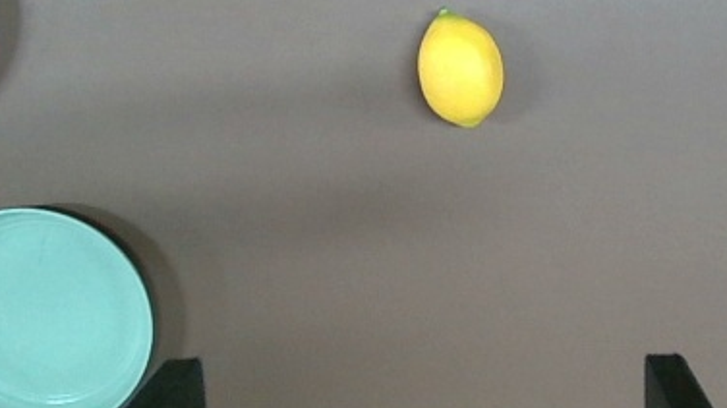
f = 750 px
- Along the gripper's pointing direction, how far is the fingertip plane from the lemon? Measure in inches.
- 15.7 inches
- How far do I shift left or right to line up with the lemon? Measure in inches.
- 0.2 inches to the right
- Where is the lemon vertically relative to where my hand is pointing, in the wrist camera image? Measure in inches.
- 1.2 inches up
